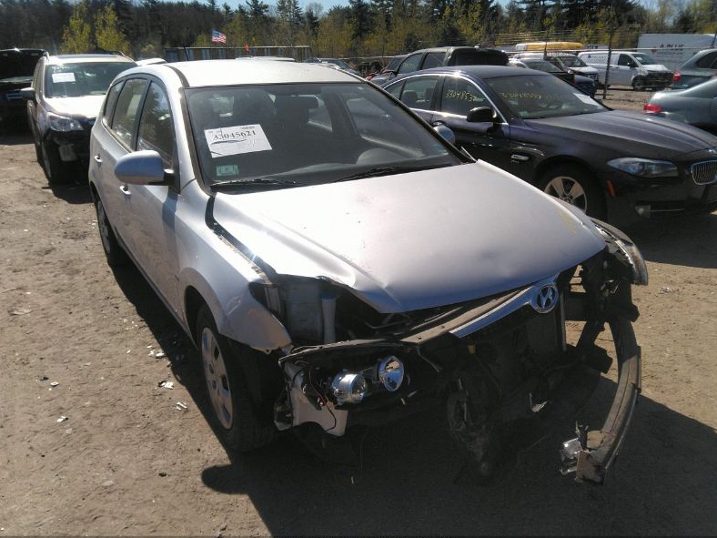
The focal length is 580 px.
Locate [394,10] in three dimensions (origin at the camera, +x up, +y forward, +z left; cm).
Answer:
(2367, 5310, -329)

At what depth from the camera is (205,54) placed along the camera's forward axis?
39673 mm

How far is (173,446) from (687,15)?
64462mm

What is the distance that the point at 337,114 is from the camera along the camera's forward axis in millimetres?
3802

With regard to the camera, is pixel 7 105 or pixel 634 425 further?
pixel 7 105

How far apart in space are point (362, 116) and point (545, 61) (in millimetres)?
17346

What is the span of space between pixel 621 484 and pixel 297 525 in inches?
56.8

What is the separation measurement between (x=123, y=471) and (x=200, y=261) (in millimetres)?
1090

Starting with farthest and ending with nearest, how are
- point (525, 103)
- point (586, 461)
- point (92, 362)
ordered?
point (525, 103), point (92, 362), point (586, 461)

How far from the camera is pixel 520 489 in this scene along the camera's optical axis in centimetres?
259

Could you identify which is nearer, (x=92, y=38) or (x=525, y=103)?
(x=525, y=103)

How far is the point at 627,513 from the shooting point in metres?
2.43

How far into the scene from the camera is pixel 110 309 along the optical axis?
178 inches

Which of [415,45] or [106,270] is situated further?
[415,45]

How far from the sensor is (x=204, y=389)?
137 inches

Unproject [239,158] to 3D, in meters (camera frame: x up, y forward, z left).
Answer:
(0.58, 3.09, 0.63)

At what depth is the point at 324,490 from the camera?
264 cm

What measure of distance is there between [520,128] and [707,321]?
2820 mm

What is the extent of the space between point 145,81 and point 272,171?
1.52 meters

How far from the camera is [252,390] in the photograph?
8.15 feet

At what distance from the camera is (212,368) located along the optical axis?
9.31ft

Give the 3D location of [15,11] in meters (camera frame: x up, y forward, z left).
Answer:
(34.51, 78.14, 46.03)

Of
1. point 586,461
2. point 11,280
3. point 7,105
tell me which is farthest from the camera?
point 7,105
